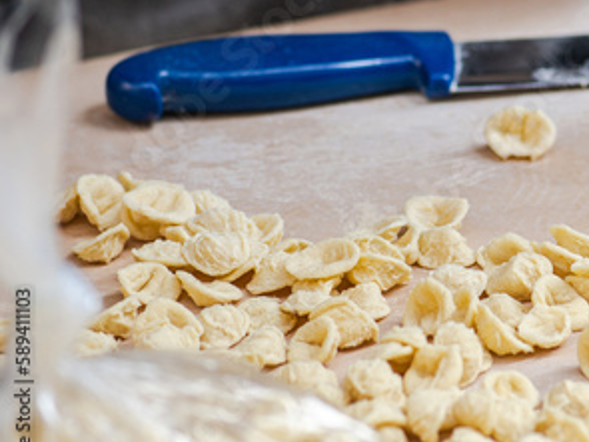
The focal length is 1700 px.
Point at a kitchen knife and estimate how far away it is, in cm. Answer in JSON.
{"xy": [448, 65], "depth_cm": 58.6}
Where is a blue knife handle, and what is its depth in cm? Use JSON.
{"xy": [278, 71], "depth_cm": 57.3}
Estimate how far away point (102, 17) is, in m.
0.691
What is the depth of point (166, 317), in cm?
47.4
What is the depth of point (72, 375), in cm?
38.7
